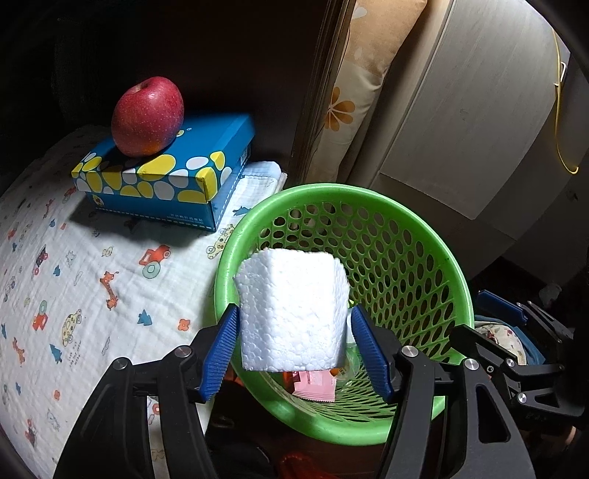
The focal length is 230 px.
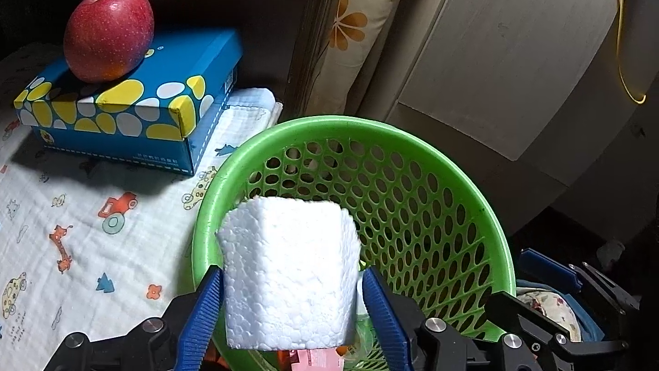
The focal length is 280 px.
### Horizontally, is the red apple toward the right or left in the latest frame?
Left

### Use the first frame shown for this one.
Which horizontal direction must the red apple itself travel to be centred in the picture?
Right

